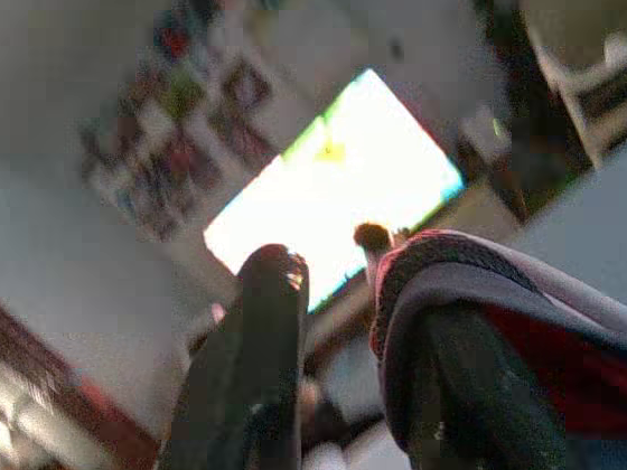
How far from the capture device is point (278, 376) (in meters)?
0.06

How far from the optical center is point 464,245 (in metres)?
0.09

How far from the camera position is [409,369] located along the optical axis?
0.08 meters

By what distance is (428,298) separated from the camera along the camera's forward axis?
0.245 feet
